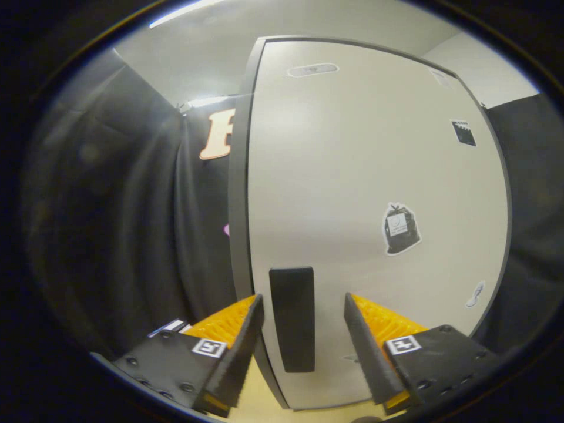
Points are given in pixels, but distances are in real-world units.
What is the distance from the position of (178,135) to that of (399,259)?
1.068 meters

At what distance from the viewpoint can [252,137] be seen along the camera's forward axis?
145 mm

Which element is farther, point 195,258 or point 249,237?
point 195,258

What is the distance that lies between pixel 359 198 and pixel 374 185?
0.017m

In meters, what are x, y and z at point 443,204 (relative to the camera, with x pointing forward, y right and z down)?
(0.125, 0.141, -0.009)

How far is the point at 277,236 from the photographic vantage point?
0.459 ft

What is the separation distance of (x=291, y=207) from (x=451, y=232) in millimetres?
147

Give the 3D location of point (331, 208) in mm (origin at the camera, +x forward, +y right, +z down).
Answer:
(137, 36, -2)

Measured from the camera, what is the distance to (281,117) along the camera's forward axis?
144mm

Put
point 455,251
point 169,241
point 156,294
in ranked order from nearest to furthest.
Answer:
point 455,251 → point 156,294 → point 169,241

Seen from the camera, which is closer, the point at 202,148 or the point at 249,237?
the point at 249,237

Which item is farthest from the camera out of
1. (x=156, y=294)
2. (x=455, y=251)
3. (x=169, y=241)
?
(x=169, y=241)

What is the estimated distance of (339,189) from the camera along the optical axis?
137 millimetres

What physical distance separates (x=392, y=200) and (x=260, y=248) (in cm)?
11.1

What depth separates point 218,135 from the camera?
0.780 metres

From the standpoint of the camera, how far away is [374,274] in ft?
0.429

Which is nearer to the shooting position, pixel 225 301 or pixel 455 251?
pixel 455 251

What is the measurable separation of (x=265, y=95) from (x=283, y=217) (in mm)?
129

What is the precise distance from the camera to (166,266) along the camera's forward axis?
698mm

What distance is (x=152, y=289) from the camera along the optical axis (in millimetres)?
588

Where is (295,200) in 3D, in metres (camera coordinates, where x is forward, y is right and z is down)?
(0.140, 0.010, -0.010)

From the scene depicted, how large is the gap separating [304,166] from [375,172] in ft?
0.183

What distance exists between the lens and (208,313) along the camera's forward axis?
0.733 m
